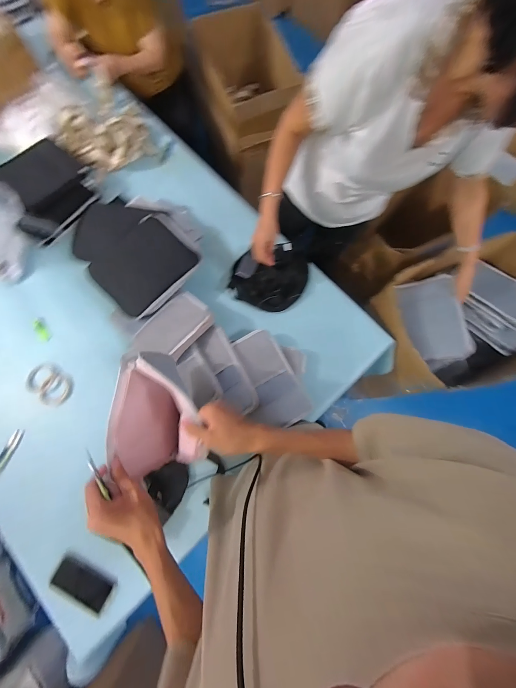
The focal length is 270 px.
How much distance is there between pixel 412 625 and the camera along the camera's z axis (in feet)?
0.590

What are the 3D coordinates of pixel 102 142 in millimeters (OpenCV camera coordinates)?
(-563, -729, 970)

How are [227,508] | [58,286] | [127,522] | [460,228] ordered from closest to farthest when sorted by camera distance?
[127,522]
[227,508]
[460,228]
[58,286]

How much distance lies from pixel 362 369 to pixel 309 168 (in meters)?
0.624

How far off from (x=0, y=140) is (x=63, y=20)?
1.889 feet

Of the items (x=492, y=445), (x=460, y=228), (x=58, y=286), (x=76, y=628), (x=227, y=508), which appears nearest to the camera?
(x=492, y=445)

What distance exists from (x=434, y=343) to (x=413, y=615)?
0.964 meters

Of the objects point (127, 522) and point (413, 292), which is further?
point (413, 292)

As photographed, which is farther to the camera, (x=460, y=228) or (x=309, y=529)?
(x=460, y=228)

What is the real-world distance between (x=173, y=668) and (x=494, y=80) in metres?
0.958

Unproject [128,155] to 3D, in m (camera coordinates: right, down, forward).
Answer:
(-0.491, -0.712, 1.014)

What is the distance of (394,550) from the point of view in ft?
0.740

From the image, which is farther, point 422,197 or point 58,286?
point 422,197

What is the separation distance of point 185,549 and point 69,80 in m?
1.745

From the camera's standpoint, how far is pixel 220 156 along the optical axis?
1.486 meters

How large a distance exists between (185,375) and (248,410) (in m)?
0.208

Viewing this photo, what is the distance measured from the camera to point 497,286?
3.581 ft

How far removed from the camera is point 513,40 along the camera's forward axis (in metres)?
0.370

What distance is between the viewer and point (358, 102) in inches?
19.87

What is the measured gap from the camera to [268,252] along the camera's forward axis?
782mm

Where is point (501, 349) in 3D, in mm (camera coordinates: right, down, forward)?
(890, 19, 982)

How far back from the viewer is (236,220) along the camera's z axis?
3.527ft

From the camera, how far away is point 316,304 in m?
0.934
